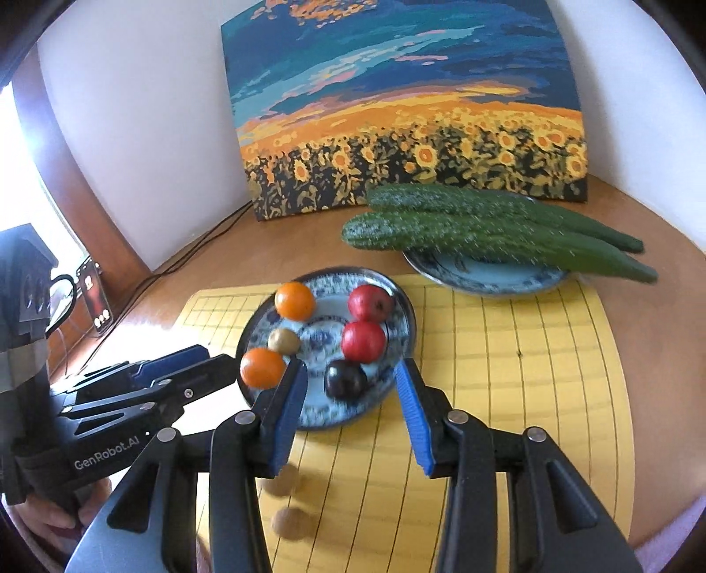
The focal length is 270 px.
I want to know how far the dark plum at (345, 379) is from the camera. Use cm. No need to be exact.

Somewhere near 16 cm.

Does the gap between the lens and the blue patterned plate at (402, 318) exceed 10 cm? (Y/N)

Y

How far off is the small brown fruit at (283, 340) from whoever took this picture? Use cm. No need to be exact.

20 cm.

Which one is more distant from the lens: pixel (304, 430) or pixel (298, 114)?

Pixel (298, 114) is farther.

